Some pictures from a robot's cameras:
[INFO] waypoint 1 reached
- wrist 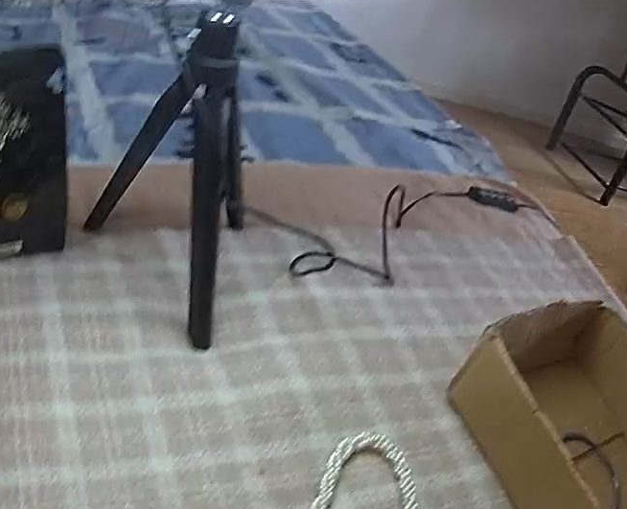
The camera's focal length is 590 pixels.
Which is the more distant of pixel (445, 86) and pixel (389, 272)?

Pixel (445, 86), it's more distant.

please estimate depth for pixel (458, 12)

I'd estimate 1.84 m.

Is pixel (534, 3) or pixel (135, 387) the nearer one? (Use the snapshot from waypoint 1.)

Pixel (135, 387) is in front.

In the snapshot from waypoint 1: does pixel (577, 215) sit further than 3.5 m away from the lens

No.

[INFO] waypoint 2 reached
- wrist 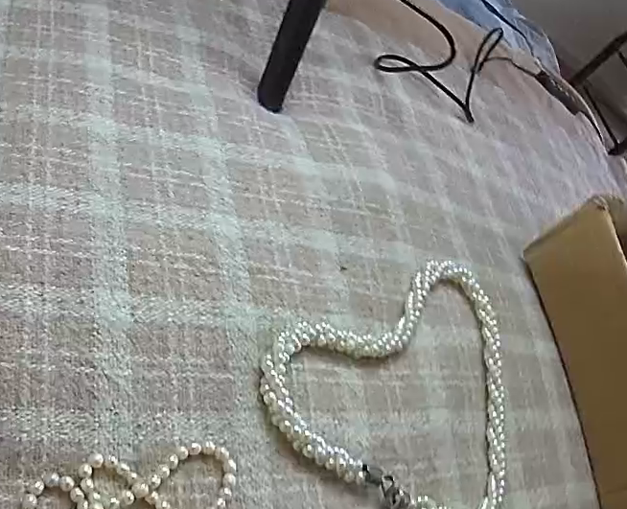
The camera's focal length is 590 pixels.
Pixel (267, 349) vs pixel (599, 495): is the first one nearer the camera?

Yes.

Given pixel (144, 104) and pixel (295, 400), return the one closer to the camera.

The nearer one is pixel (295, 400).

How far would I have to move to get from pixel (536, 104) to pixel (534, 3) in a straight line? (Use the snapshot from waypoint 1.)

About 0.44 m, straight-line.

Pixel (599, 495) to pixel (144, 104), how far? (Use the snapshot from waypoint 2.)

Estimated: 0.31 m.

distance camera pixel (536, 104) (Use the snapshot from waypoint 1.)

I'd estimate 2.22 m.

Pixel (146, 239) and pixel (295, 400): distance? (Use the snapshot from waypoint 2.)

0.08 m or so.

